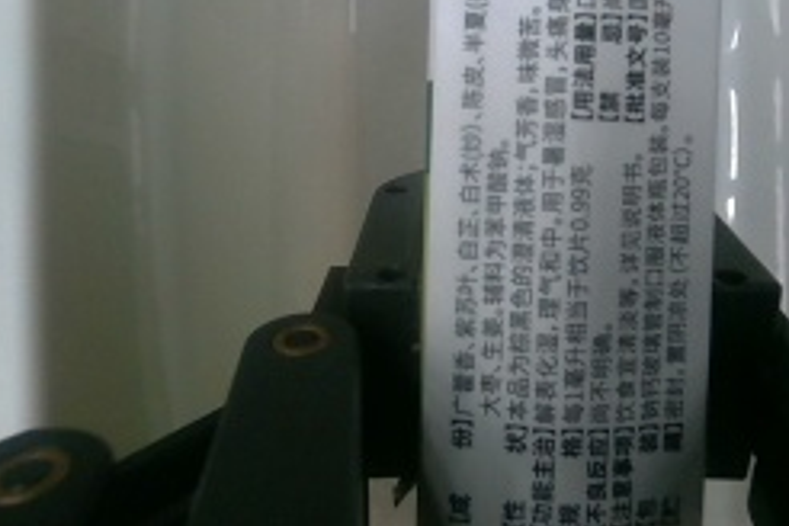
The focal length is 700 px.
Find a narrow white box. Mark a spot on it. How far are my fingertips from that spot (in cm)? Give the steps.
Where the fingertips would meet: pixel (515, 238), depth ~ 11.2 cm
Narrow white box: pixel (566, 136), depth ~ 6.9 cm
Forward = object depth - fingertip depth = 6.9 - 11.2 = -4.3 cm
Right of the fingertips ~ 0.2 cm
Down from the fingertips ~ -1.3 cm
Total distance = sqrt(forward**2 + right**2 + down**2) = sqrt((-4.3)**2 + 0.2**2 + (-1.3)**2) = 4.5 cm
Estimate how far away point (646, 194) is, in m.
0.070
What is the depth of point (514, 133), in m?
0.069
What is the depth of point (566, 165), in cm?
6.9
